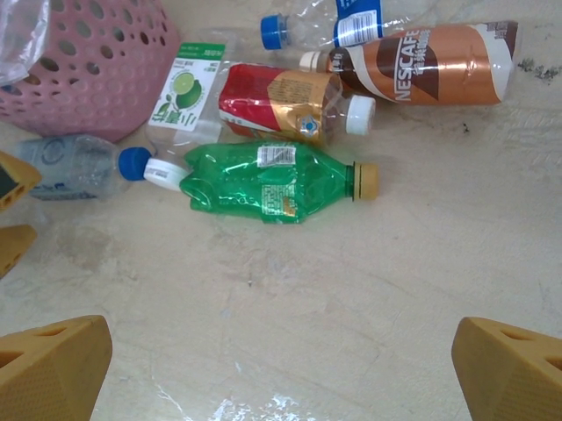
**Right or left — which way should the gripper go to line up with the lime-labelled bottle at [189, 92]?
A: left
B: right**
A

**From the crushed green bottle at [272, 181], which vertical direction in the image leads to the bin at [88, 61]? Pick up or down.
A: up
B: down**
A

**Which way does the lime-labelled bottle at [189, 92] have to go in the picture to reach the crushed green bottle at [272, 181]? Up or down?
A: up
B: down**
B

**Is the gripper's alignment error with respect to the red-labelled bottle at most 1 centimetre?
A: Yes
B: No**
B

